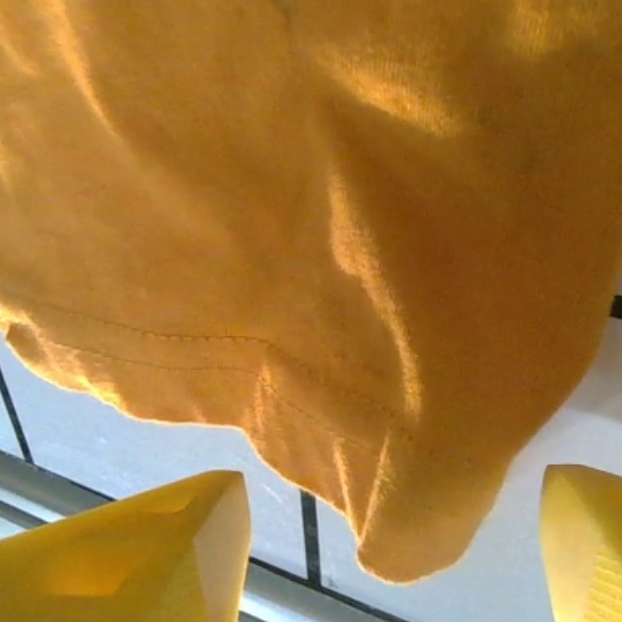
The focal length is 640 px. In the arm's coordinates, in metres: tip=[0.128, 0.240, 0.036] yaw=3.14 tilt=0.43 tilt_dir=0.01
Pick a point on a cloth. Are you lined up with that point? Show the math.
Cloth: at (276, 150)
Spot straight below the gripper: (406, 477)
Gap right in the image ≈ -0.028 m
Gap up in the image ≈ 0.044 m
Image right, in the arm's axes = (cos(yaw), sin(yaw)) = (cos(3.14), sin(3.14)) = (-1.000, 0.002)
Image up, in the arm's axes = (-sin(yaw), cos(yaw)) = (-0.002, -1.000)
Move = gap right × image right + gap up × image up = -0.028 × (-1.000, 0.002) + 0.044 × (-0.002, -1.000) = (0.028, -0.044) m
New position = tip + move = (0.128, 0.240) + (0.028, -0.044) = (0.156, 0.196) m
Length of the move = √(0.028² + (-0.044)²) = 0.052 m
Lined up (within 0.02 m)? 0.052 ≥ 0.02, so no
